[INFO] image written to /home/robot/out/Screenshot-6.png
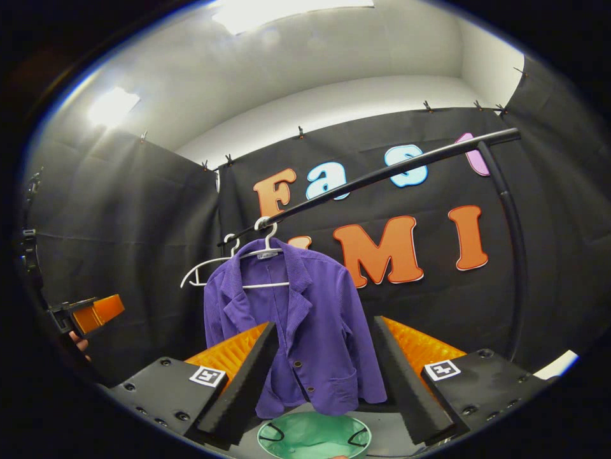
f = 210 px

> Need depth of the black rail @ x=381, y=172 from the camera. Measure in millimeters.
289 mm
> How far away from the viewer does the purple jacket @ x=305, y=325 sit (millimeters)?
461 mm
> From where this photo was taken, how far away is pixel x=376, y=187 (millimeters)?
923 mm
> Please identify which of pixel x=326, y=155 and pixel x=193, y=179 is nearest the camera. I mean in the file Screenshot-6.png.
pixel x=326, y=155
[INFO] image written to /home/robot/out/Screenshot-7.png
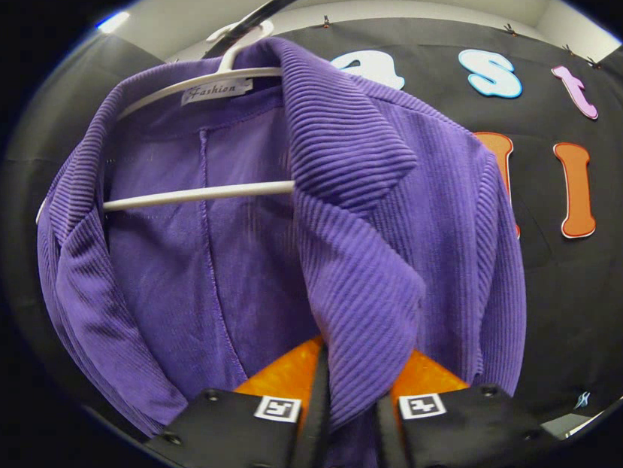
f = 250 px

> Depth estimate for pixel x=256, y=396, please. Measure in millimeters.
64 mm
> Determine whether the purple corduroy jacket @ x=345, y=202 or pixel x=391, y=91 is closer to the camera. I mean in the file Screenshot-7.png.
the purple corduroy jacket @ x=345, y=202
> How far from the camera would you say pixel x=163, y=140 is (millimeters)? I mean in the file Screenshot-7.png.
145 mm
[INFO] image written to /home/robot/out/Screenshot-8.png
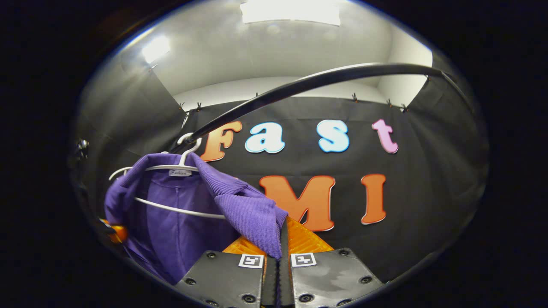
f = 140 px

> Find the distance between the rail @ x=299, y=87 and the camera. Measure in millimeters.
135 mm
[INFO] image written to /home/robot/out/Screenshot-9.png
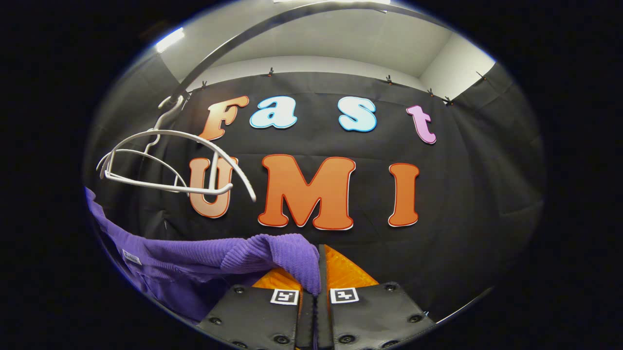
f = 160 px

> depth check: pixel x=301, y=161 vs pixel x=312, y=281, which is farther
pixel x=301, y=161
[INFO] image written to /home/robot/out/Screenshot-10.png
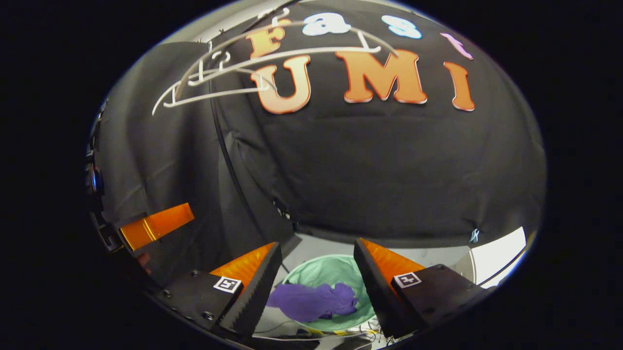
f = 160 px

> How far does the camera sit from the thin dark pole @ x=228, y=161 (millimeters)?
502 mm
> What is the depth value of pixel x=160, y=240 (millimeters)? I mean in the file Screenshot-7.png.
145 mm
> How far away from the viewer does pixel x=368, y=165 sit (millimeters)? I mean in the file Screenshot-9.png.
617 mm
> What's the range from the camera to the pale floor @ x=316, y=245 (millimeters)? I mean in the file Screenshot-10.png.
1133 mm
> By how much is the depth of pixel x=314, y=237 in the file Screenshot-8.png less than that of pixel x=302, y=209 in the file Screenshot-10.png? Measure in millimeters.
975 mm
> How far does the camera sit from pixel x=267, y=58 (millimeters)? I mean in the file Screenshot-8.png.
1654 mm
